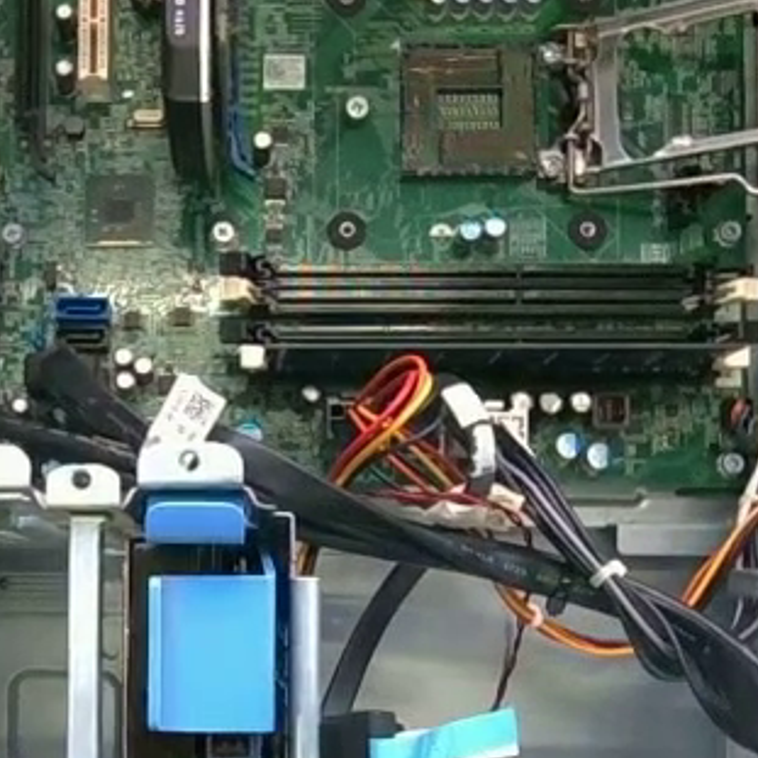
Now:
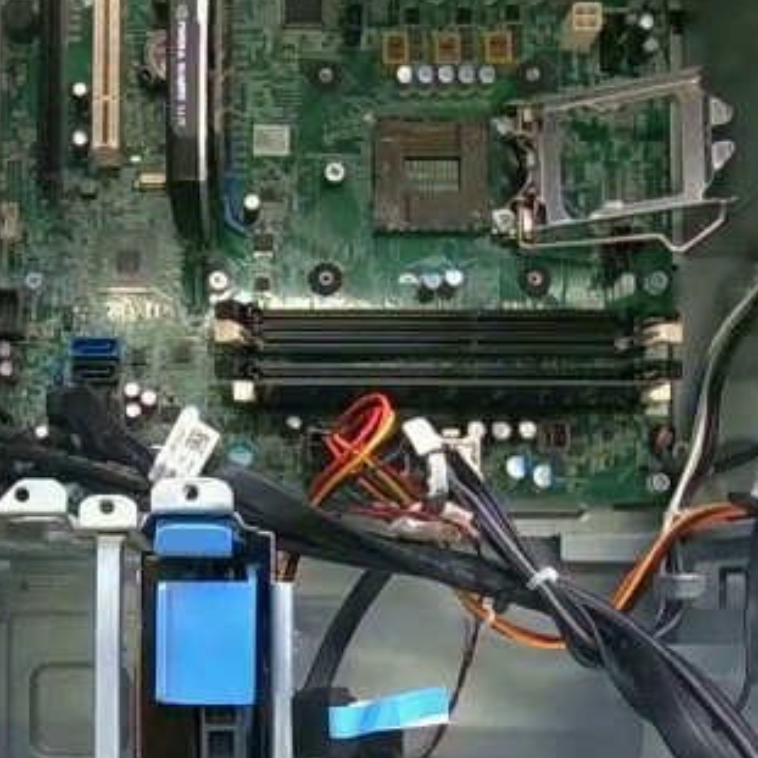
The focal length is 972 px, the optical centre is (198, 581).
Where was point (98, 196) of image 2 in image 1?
[86, 136]
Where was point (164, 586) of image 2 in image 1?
[158, 581]
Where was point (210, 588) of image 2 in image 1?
[216, 584]
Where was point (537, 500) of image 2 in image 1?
[590, 485]
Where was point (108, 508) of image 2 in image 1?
[83, 481]
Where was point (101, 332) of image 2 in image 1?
[89, 292]
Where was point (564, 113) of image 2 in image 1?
[621, 37]
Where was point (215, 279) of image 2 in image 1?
[220, 230]
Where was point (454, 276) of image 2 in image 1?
[495, 226]
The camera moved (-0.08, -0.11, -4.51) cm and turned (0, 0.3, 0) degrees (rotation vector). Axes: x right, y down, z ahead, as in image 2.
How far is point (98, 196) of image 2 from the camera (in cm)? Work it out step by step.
Same point in image 1: (86, 136)
Lens distortion: small
Corrected for the turn = (86, 136) rotated by (0, -0.3, 0) degrees = (81, 136)
Parallax in y = 136 - 196 = -60 px
Pixels from centre = 136 - 581 = -445 px
Depth = (focal length * move down - pixels from centre * move ahead) / parallax = (972 * (-0.11) - (-445) * (-4.51)) / (-60) = (-106.92 - 2006.95) / (-60) = -2113.87 / (-60) = 35.2 cm
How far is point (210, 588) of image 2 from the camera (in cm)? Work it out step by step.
Same point in image 1: (216, 584)
Lens distortion: small
Corrected for the turn = (216, 584) rotated by (0, -0.3, 0) degrees = (211, 584)
Parallax in y = 584 - 588 = -4 px, too small to triangulate
Depth: about 20.7 cm
